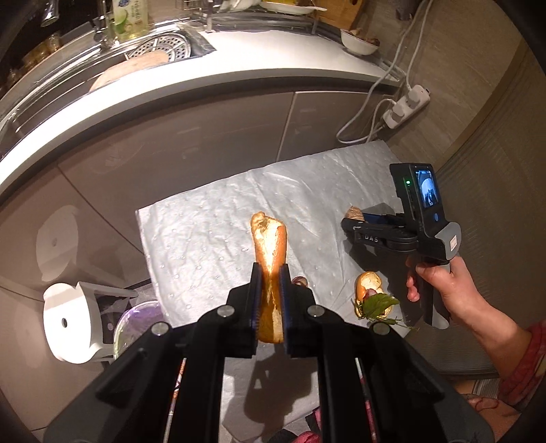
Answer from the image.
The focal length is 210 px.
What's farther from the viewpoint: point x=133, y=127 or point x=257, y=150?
Point x=257, y=150
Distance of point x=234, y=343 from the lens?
2.7 inches
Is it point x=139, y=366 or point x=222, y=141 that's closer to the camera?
Point x=139, y=366
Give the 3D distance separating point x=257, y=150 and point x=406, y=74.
18.3 inches
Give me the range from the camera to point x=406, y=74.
14.4 inches
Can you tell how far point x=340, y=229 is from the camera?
13.0 inches
